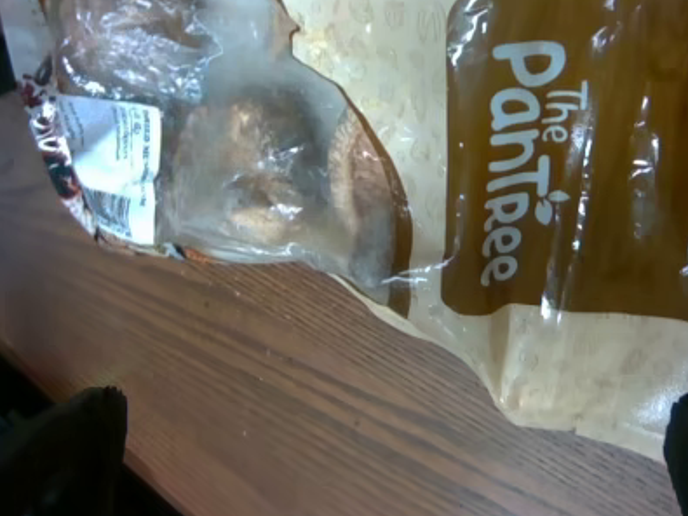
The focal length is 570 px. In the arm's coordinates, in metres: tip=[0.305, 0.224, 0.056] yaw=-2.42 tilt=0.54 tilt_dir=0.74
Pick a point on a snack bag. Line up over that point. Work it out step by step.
Snack bag: pixel (445, 98)
Going straight down, the gripper lands at: (494, 300)
Offset right in the picture ≈ -0.013 m
Offset up in the picture ≈ 0.045 m
Picture right, in the arm's axes = (cos(yaw), sin(yaw)) = (cos(-2.42), sin(-2.42)) = (-0.751, -0.661)
Picture up, in the arm's axes = (-sin(yaw), cos(yaw)) = (0.661, -0.751)
Move = offset right × picture right + offset up × picture up = -0.013 × (-0.751, -0.661) + 0.045 × (0.661, -0.751) = (0.040, -0.025) m
Target = tip + move = (0.305, 0.224) + (0.040, -0.025) = (0.345, 0.199) m
Length of the move = √(0.040² + (-0.025)²) = 0.047 m
Already lined up (within 0.02 m)? 0.047 ≥ 0.02, so no
